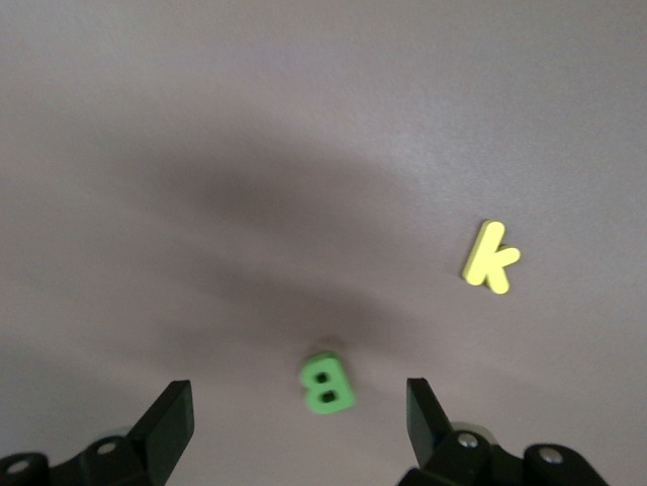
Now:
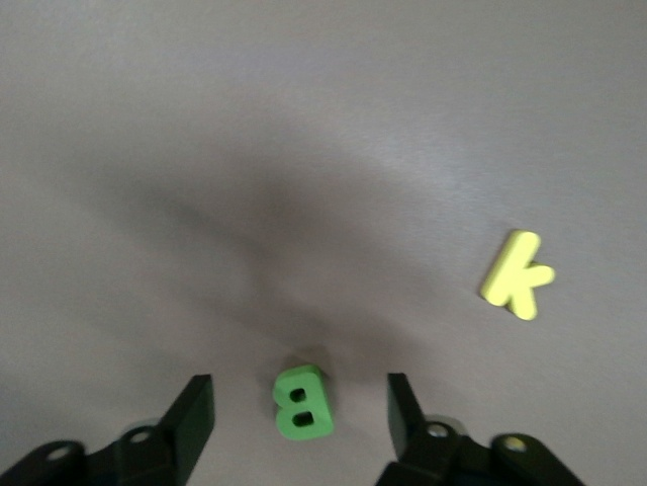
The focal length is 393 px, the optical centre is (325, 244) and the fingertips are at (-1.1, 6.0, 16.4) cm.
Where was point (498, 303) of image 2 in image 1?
[477, 282]
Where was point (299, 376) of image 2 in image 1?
[321, 361]
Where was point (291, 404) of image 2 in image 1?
[316, 385]
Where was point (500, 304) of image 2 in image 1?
[479, 283]
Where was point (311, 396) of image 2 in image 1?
[333, 377]
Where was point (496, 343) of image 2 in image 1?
[480, 315]
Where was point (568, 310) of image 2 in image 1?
[536, 281]
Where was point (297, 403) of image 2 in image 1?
[321, 384]
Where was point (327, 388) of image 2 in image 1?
[345, 369]
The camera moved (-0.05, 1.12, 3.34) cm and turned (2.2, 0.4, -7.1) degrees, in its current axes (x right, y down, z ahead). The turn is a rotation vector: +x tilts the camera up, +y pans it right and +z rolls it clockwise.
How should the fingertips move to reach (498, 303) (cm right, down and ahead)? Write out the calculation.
Match in image 1: (477, 282)
Lens distortion: small
Without the rotation = (477, 282) rotated by (-2.2, -0.4, 7.1) degrees = (468, 316)
Disparity in x = 468 - 498 = -30 px
Pixels from centre = 468 - 325 = 143 px
Depth = (focal length * move right - pixels from centre * move ahead) / disparity = (393 * (-0.05) - 143 * 3.34) / (-30) = (-19.65 - 477.62) / (-30) = -497.27 / (-30) = 16.6 cm
Right of the camera = (x - centre x) * depth / focal length = (498 - 325) * 16.6 / 393 = 7.3 cm
Down from the camera = (y - centre y) * depth / focal length = (303 - 244) * 16.6 / 393 = 2.5 cm
Offset = (right, down, depth) - fingertips = (7.3, 2.5, 16.6) - (-1.1, 6.0, 16.4) = (8.4, -3.5, 0.2) cm
Between the fingers? no
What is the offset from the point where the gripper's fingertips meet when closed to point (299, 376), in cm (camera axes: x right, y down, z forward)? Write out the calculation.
Match in image 1: (321, 361)
Lens distortion: small
Without the rotation = (321, 361) rotated by (-2.2, -0.4, 7.1) degrees = (303, 376)
Disparity in x = 303 - 299 = 4 px, too small to triangulate
Estimated depth ≈ 16.6 cm
Right of the camera = (x - centre x) * depth / focal length = (299 - 325) * 16.6 / 393 = -1.1 cm
Down from the camera = (y - centre y) * depth / focal length = (376 - 244) * 16.6 / 393 = 5.6 cm
Offset = (right, down, depth) - fingertips = (-1.1, 5.6, 16.6) - (-1.1, 6.0, 16.4) = (0.0, -0.4, 0.2) cm
Between the fingers? yes
